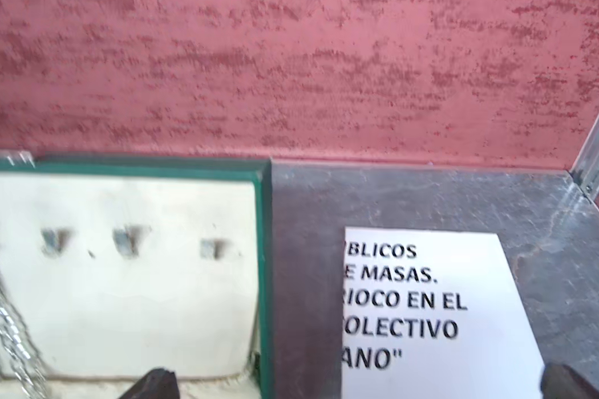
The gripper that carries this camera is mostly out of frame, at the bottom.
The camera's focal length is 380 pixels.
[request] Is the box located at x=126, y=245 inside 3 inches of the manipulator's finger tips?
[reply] Nope
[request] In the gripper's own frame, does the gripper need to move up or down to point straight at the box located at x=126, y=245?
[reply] Down
